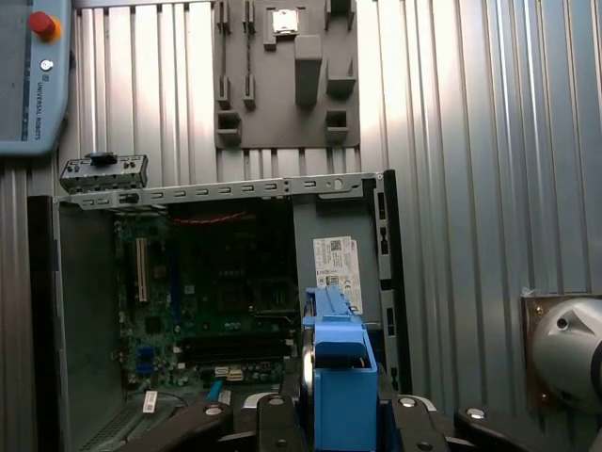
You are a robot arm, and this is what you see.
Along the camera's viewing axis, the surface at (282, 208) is 51.0 cm out.
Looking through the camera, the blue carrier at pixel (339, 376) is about 12.1 cm away.
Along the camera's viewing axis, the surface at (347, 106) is 53.2 cm out.
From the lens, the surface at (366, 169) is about 53.4 cm away.
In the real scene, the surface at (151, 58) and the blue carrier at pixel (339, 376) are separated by 56.4 cm, point to point.
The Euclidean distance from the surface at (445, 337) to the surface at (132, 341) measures 43.6 cm.
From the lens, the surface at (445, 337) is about 52.7 cm away.
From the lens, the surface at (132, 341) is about 50.5 cm away.
